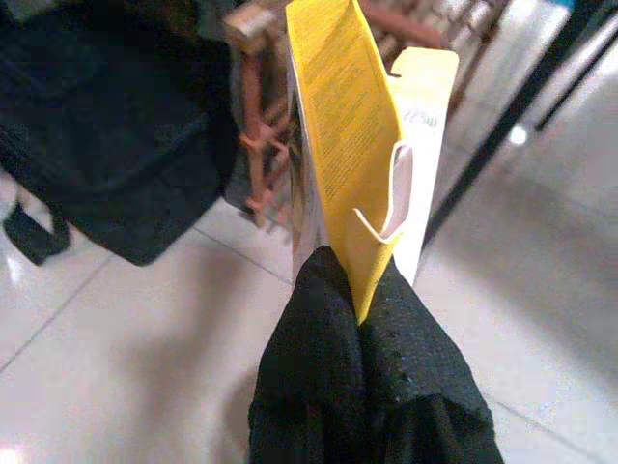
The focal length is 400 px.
If you measured from the camera, would the box near [357, 145] or the surface at [49, 382] be closer?
Answer: the box near [357, 145]
Please report the distance between the lens and the surface at [509, 189]. Report lengths in millimeters.
Answer: ~888 millimetres
Based on this photo, what's the distance between the surface at [509, 189] and the box near [357, 145]? Report lengths in millimeters.
Answer: ~912 millimetres
Estimate the camera's range to the surface at [313, 282]. Report lengths in millimeters.
Answer: ~72 millimetres
What is the distance between the camera and the surface at [424, 341]? Report lengths in millimeters.
Answer: ~62 millimetres
The surface at [208, 213] vs the surface at [302, 87]: is the first one nearer the camera? (yes/no)
Answer: no
How far back from the lens is the surface at [465, 285]? Report lengths in millimeters.
Answer: ~768 millimetres
I'd like to know the distance between the surface at [208, 213] and the surface at [465, 285]. Report lengths in millimeters.
Answer: ~535 millimetres
